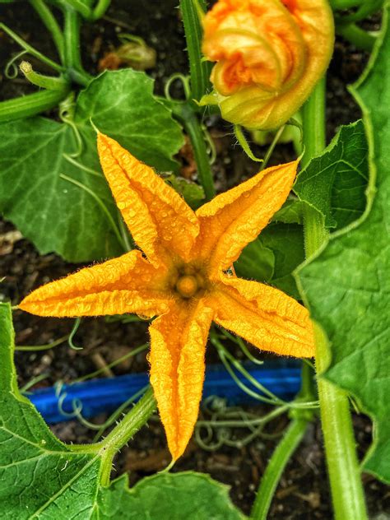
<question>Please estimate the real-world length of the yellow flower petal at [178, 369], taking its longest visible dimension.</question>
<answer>7.0 cm</answer>
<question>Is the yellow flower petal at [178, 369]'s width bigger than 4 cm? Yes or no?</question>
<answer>No</answer>
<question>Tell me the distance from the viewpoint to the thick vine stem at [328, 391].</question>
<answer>52.6 cm</answer>
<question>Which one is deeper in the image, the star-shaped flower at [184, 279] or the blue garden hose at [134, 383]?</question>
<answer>The blue garden hose</answer>
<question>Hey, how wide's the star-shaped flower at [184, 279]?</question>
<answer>15.2 cm</answer>
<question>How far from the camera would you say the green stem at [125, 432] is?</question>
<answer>55.8 cm</answer>
